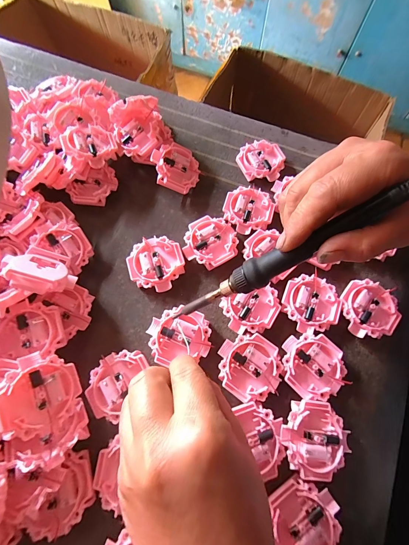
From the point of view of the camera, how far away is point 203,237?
0.910 feet

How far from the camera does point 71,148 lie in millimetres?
280

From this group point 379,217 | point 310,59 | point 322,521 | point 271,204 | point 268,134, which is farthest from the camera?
point 310,59

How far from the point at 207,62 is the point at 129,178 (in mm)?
1227

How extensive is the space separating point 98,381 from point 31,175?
20.3 centimetres

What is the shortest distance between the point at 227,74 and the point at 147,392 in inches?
31.49

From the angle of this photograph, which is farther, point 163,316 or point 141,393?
point 163,316

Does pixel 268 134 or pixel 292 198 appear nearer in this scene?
pixel 292 198

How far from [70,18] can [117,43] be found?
0.130m

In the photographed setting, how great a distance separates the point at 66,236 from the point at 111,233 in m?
0.043

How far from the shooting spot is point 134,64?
77.0cm

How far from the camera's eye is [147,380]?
17.2cm

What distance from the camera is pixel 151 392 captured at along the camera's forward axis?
0.166 meters

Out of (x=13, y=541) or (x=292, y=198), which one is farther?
(x=13, y=541)

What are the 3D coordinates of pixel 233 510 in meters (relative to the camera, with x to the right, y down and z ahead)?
(0.014, 0.112, 0.140)

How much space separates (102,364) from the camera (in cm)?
24.6

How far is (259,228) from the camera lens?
0.933 feet

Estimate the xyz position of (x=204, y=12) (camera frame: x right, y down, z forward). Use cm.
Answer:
(0.2, -100.4, 100.3)

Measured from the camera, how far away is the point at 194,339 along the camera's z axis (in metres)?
0.249

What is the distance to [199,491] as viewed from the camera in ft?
0.447

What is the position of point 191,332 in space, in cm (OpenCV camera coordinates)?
(-1.1, 5.1, 24.8)

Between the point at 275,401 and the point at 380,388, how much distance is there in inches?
3.79

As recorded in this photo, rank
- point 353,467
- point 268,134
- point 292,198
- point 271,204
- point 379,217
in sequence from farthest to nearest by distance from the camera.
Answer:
point 268,134
point 271,204
point 353,467
point 292,198
point 379,217
